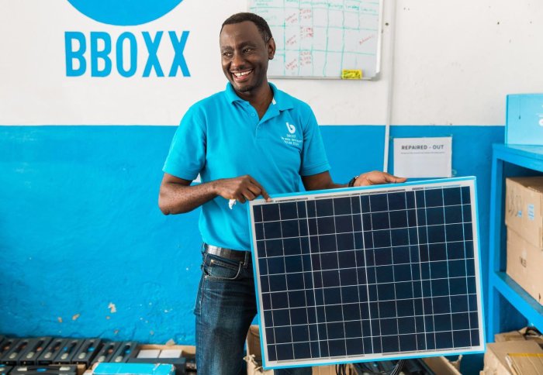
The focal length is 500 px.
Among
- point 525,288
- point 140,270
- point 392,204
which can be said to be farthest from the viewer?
point 140,270

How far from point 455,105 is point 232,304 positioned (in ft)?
5.80

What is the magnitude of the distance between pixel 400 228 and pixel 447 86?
1.48m

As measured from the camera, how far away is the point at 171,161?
163 centimetres

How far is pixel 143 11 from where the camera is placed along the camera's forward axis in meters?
2.72

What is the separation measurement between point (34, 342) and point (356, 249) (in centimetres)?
221

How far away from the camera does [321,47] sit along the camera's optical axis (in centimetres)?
267

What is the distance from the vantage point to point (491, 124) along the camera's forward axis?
2.74 metres

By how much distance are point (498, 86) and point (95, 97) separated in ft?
7.25

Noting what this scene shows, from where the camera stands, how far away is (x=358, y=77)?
268 centimetres

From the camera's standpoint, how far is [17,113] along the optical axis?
9.30 ft

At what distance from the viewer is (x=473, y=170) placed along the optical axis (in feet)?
9.11

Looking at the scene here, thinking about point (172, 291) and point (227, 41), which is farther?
point (172, 291)

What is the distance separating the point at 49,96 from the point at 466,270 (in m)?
2.36

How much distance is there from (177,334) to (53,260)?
836 millimetres

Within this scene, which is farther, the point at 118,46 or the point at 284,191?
the point at 118,46

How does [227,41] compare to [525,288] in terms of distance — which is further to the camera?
[525,288]

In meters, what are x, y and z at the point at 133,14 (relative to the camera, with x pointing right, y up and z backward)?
(-0.75, 0.94, -2.72)

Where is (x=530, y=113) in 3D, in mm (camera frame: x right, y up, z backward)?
(1280, 366, -2482)

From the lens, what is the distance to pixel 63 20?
275cm

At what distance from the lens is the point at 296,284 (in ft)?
5.14

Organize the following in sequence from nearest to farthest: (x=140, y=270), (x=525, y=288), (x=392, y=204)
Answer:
(x=392, y=204), (x=525, y=288), (x=140, y=270)

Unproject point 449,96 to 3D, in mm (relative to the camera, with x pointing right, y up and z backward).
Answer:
(967, 495, -2732)
